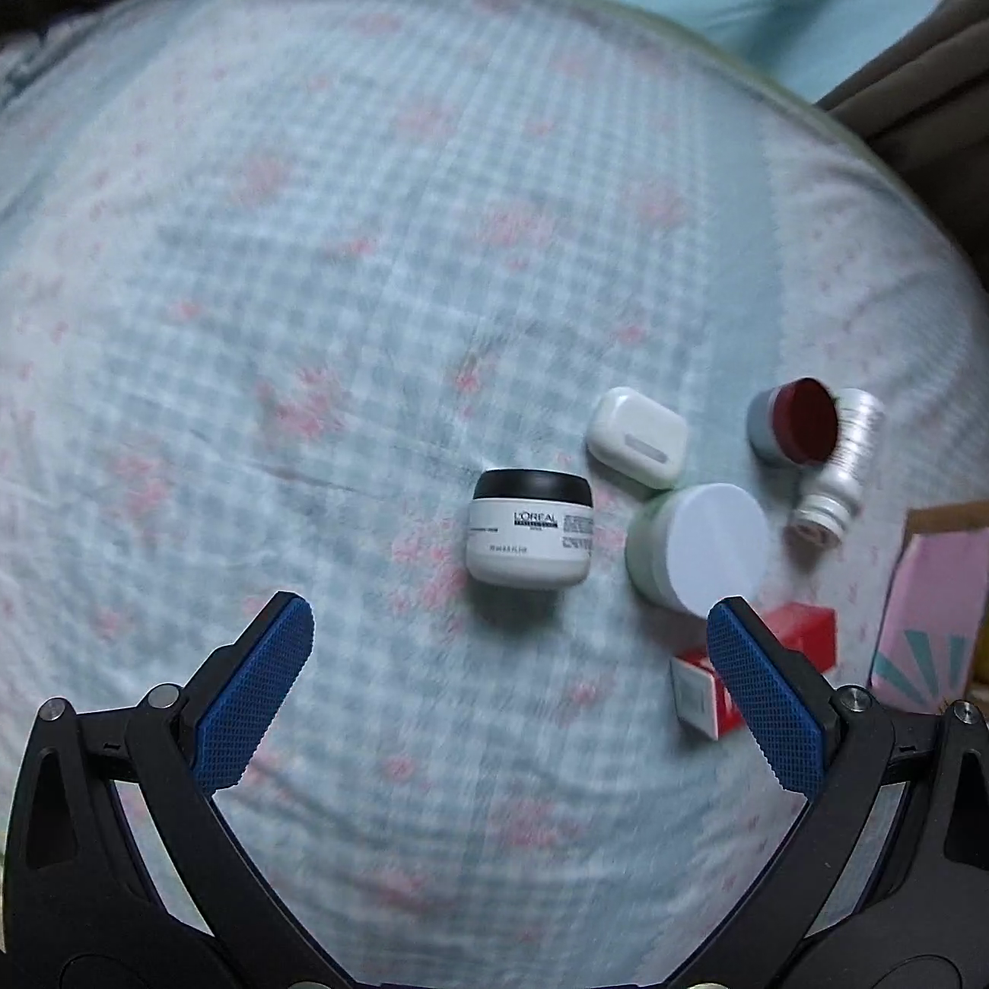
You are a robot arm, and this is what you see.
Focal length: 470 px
Q: Edge to edge, how wide is the white round jar at pixel (530, 519)?
A: 52mm
Q: Length of the straight line joining the white round jar at pixel (530, 519) and the red box at pixel (800, 626)?
A: 183mm
Q: Please tell me the depth of the white round jar at pixel (530, 519) as seen from the camera.
A: 186mm
